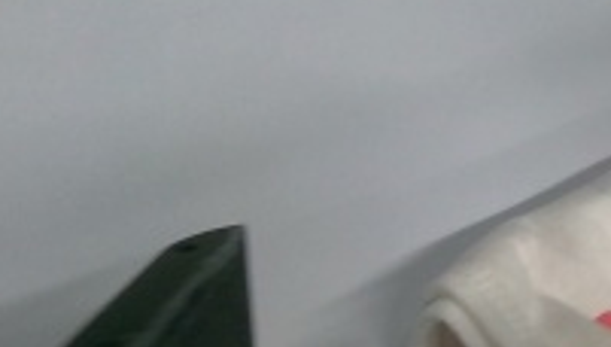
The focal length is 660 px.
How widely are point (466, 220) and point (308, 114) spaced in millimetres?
48

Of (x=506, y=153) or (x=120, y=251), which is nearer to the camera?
(x=120, y=251)

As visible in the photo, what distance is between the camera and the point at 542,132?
184mm

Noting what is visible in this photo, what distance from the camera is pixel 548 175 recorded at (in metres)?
0.17

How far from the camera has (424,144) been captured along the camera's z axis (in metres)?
0.17

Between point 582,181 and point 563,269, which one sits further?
point 582,181

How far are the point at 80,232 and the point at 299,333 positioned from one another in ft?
0.16

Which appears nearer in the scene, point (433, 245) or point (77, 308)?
point (77, 308)

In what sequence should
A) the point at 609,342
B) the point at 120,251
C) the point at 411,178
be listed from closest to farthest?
1. the point at 609,342
2. the point at 120,251
3. the point at 411,178

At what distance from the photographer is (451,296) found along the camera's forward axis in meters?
0.12

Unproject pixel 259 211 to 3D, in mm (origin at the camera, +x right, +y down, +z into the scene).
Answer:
(-9, 9, 149)

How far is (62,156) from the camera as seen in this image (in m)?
0.15

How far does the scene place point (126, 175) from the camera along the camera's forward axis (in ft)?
0.49

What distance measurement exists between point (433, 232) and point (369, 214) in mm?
16

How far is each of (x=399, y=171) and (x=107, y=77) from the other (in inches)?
2.79

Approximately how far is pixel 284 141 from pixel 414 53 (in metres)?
0.05

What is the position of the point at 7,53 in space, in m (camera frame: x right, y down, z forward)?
(-0.064, -0.026, 0.162)

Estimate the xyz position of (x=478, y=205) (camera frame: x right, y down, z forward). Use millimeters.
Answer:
(44, 8, 162)

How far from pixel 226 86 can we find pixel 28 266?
0.06 metres

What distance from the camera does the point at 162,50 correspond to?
0.17 metres

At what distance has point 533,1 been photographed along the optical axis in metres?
0.22

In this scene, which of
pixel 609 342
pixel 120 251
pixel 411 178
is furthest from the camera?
pixel 411 178

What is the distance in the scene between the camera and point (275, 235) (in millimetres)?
146
